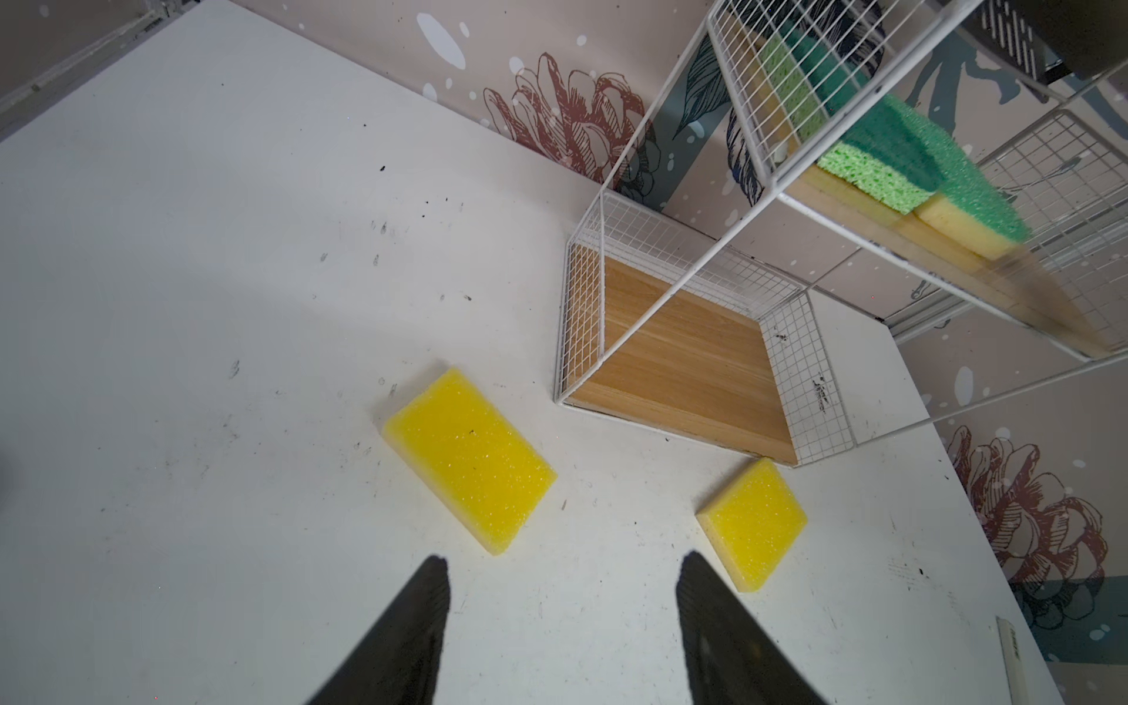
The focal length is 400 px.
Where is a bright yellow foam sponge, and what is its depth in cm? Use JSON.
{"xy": [464, 449], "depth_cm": 28.5}
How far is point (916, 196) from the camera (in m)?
0.213
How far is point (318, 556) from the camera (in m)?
0.239
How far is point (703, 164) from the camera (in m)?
0.588
